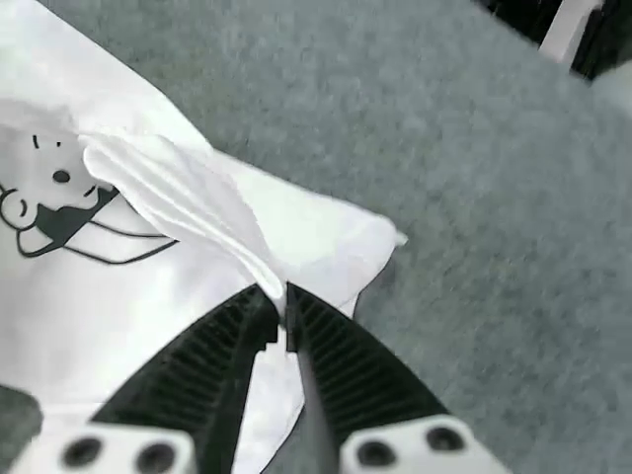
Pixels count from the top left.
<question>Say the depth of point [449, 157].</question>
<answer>31.7 cm</answer>
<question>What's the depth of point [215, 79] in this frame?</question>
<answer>29.9 cm</answer>
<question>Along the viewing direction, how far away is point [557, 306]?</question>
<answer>32.5 cm</answer>
